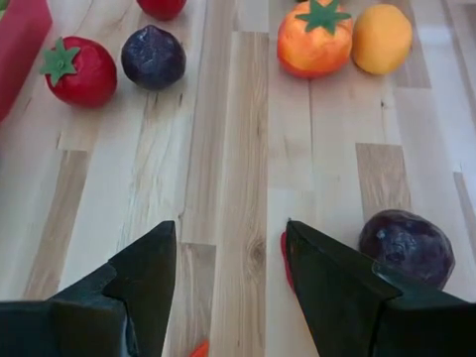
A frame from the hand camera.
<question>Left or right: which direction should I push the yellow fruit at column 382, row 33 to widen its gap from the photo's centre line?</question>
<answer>right</answer>
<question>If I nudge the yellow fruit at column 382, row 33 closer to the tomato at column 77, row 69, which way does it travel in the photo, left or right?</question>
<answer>left</answer>
